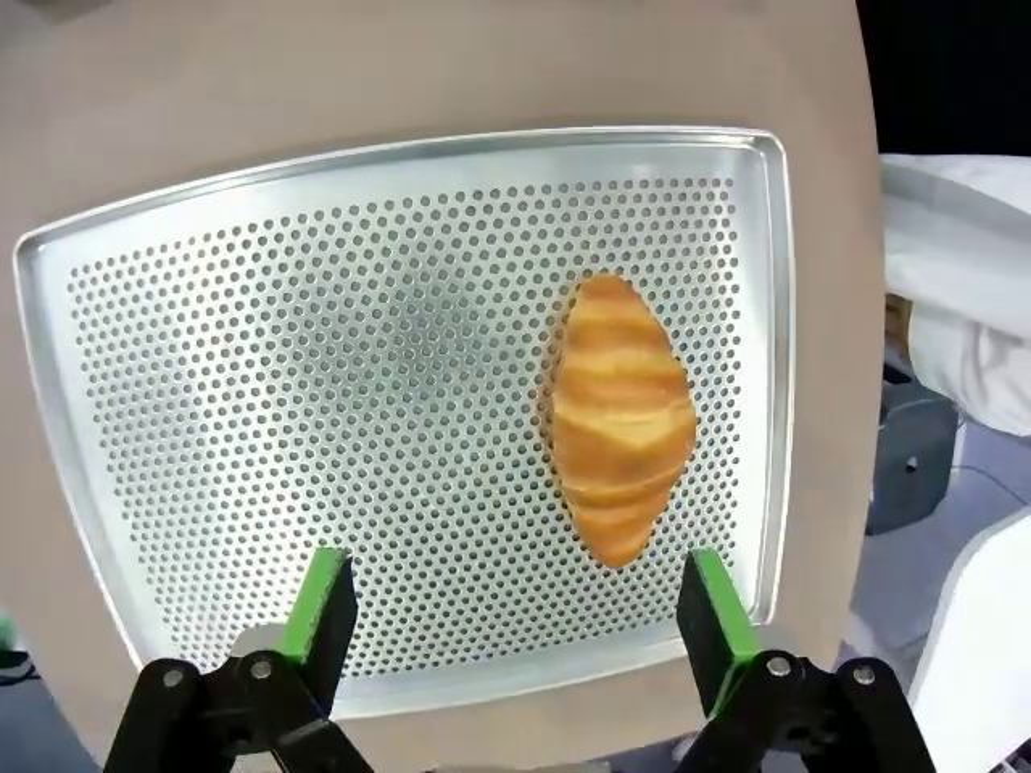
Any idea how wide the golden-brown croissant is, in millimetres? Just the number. 68
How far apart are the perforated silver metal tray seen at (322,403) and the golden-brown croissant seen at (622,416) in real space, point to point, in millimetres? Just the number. 140
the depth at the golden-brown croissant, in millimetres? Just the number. 246
